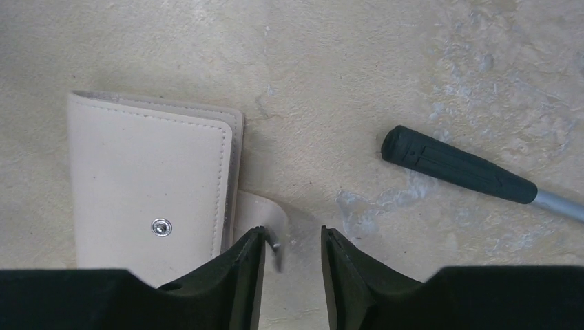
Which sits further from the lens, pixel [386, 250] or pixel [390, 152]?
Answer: pixel [386, 250]
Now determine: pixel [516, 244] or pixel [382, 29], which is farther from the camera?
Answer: pixel [516, 244]
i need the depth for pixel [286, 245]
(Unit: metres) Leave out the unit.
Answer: 0.168
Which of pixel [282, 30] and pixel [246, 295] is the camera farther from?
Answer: pixel [282, 30]
